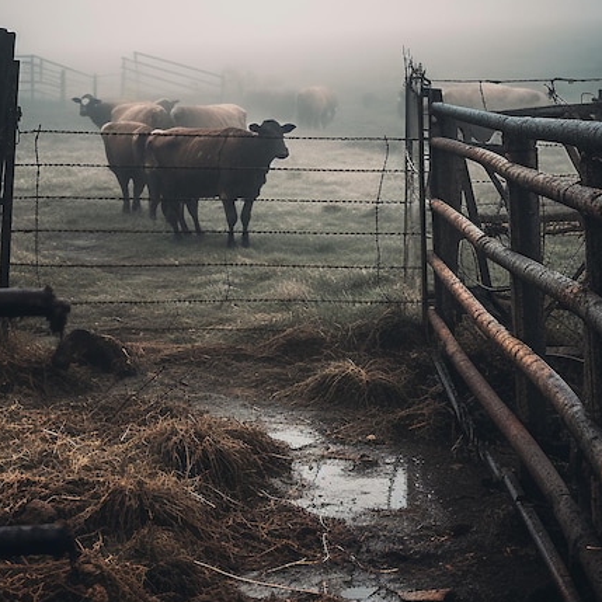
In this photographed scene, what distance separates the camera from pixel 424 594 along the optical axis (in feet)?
12.7

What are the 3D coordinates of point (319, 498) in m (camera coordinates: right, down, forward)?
(0.08, 0.90, 5.01)

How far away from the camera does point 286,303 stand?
9266 mm

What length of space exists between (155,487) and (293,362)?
2.94 m

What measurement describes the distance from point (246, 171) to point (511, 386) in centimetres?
849

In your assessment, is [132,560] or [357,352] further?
[357,352]

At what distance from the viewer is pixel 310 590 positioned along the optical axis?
401 cm

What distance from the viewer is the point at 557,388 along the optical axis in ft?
12.4

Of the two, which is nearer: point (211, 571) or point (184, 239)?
point (211, 571)

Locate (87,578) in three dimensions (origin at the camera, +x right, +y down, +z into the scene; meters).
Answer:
(-0.72, 0.93, 3.68)

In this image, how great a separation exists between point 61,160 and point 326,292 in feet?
57.8

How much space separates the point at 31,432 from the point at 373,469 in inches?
67.5

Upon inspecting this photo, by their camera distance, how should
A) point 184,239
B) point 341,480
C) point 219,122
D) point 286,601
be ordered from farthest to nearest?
point 219,122 > point 184,239 > point 341,480 > point 286,601

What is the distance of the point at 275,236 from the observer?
14646 millimetres

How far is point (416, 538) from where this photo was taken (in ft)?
14.9

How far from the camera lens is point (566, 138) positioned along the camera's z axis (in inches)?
138

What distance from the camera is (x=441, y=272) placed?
6.53 metres

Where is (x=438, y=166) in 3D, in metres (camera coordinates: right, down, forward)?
(0.84, -0.82, 6.82)

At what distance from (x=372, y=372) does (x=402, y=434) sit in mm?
793

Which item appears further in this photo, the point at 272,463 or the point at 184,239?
the point at 184,239

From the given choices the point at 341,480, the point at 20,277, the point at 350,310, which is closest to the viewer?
the point at 341,480

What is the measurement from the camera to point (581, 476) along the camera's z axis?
4064mm

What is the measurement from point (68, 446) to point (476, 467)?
1.97 m
